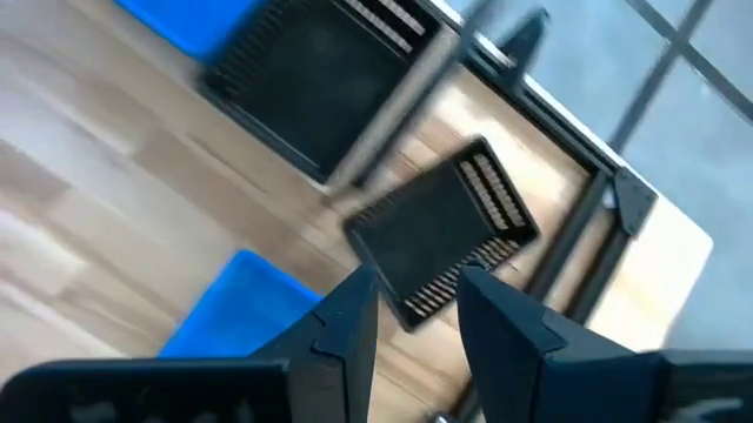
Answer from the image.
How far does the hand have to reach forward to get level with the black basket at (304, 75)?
roughly 25.2 cm
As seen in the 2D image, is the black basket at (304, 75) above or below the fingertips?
above
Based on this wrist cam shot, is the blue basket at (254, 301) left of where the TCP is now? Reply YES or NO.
YES
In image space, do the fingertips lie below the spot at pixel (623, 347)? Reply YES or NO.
NO
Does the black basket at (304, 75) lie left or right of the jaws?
left
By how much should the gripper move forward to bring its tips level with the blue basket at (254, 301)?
roughly 19.6 cm
